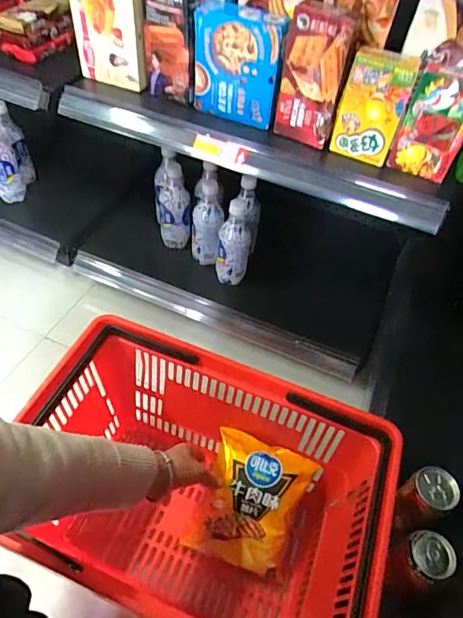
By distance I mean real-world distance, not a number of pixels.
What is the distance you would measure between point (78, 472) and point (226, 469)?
1.027ft

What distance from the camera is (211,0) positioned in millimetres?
719

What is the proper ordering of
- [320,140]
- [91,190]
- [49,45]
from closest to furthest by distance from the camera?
[320,140] → [49,45] → [91,190]

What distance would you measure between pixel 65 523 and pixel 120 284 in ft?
1.593

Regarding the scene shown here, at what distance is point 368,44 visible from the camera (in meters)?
0.670

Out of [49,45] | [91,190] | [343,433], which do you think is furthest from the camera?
[91,190]

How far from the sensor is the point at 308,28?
2.105ft

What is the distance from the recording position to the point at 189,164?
89.9cm

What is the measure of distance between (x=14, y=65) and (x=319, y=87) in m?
0.560

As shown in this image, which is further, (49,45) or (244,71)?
(49,45)

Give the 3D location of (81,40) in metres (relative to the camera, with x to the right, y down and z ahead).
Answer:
(-0.258, -0.460, 0.774)

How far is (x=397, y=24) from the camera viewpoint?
2.133ft

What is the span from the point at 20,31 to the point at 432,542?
1.034 metres

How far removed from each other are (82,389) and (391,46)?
2.267 feet

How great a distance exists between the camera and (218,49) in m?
0.698

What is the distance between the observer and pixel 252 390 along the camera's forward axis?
66.3 centimetres

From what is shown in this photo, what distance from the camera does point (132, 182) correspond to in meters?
1.181

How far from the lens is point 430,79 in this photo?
0.631 m

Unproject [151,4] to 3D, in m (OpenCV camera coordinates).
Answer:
(-0.123, -0.468, 0.691)

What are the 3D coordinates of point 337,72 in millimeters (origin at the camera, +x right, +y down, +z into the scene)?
(157, -348, 661)

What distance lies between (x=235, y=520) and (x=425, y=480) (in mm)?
284

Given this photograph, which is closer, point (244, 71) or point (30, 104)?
point (244, 71)

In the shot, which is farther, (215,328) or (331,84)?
(215,328)
